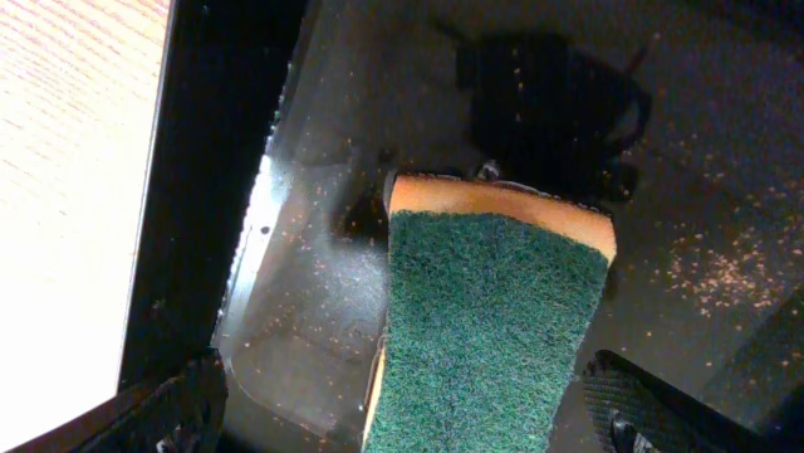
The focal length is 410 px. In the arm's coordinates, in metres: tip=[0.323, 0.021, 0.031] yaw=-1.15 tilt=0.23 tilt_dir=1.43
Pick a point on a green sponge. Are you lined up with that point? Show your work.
Green sponge: pixel (498, 282)
Where the gripper would land: (406, 351)
Offset right in the picture ≈ 0.020 m
Offset up in the picture ≈ 0.021 m
Picture right, in the arm's axes = (cos(yaw), sin(yaw)) = (cos(-1.15), sin(-1.15)) = (0.408, -0.913)
Picture up, in the arm's axes = (-sin(yaw), cos(yaw)) = (0.913, 0.408)
Move = offset right * picture right + offset up * picture up = 0.020 * (0.408, -0.913) + 0.021 * (0.913, 0.408) = (0.027, -0.010) m
Target = tip + move = (0.323, 0.021) + (0.027, -0.010) = (0.350, 0.011) m
Length of the move = sqrt(0.027^2 + (-0.010)^2) = 0.029 m
Lined up (within 0.02 m)? 0.029 >= 0.02, so no
